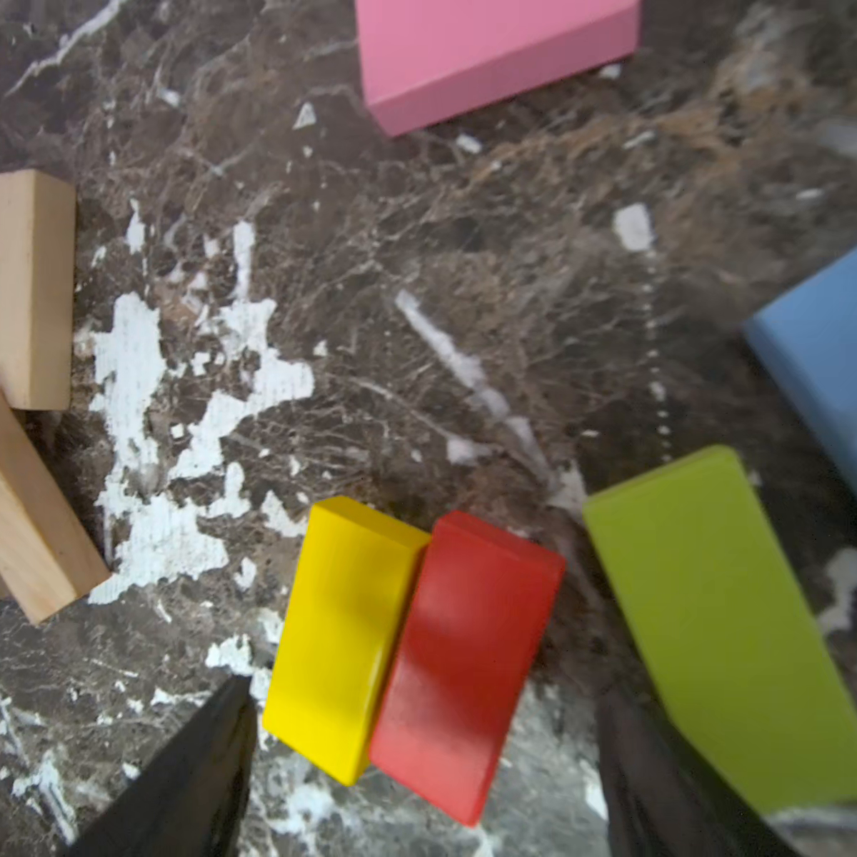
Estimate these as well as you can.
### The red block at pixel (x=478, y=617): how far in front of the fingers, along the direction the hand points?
About 1.6 centimetres

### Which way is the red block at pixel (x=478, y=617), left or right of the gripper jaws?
Right

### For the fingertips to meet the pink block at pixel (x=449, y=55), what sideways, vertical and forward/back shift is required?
Right by 0.5 centimetres, then up by 11.0 centimetres, then forward by 6.8 centimetres

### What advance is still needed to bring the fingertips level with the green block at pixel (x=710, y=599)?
About 0.6 centimetres

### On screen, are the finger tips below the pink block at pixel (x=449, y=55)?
Yes

